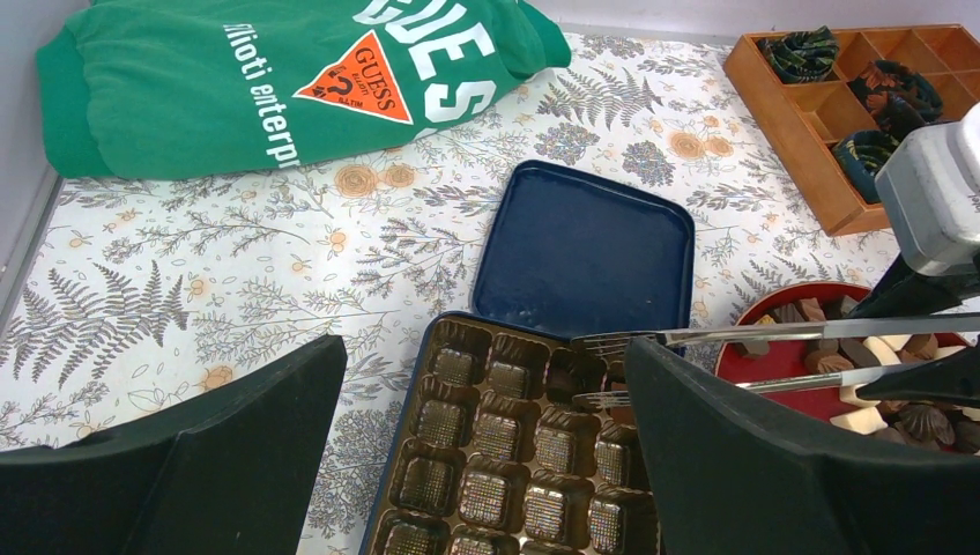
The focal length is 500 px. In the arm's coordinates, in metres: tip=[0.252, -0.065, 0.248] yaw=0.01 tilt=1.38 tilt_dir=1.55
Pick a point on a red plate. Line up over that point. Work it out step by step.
Red plate: at (818, 404)
Spot straight below the gripper: (448, 469)
Gap right in the picture: about 0.314 m
Gap up in the picture: about 0.058 m
Picture right, in the arm's axes = (cos(yaw), sin(yaw)) = (cos(0.01), sin(0.01)) = (1.000, 0.010)
Picture up, in the arm's axes = (-sin(yaw), cos(yaw)) = (-0.010, 1.000)
Move = gap right * picture right + gap up * picture up = 0.314 * (1.000, 0.010) + 0.058 * (-0.010, 1.000) = (0.313, 0.061) m
New position = tip + move = (0.252, -0.065) + (0.313, 0.061) = (0.565, -0.004) m
Distance to move = sqrt(0.313^2 + 0.061^2) = 0.319 m
Lined up already (within 0.02 m)? 0.319 >= 0.02, so no
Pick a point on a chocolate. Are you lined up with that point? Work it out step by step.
Chocolate: at (831, 359)
Spot straight below the gripper: (448, 469)
Gap right in the picture: about 0.318 m
Gap up in the picture: about 0.090 m
Picture right, in the arm's axes = (cos(yaw), sin(yaw)) = (cos(0.01), sin(0.01)) = (1.000, 0.010)
Picture up, in the arm's axes = (-sin(yaw), cos(yaw)) = (-0.010, 1.000)
Move = gap right * picture right + gap up * picture up = 0.318 * (1.000, 0.010) + 0.090 * (-0.010, 1.000) = (0.317, 0.093) m
New position = tip + move = (0.252, -0.065) + (0.317, 0.093) = (0.569, 0.028) m
Distance to move = sqrt(0.317^2 + 0.093^2) = 0.330 m
Lined up (within 0.02 m)? 0.330 >= 0.02, so no
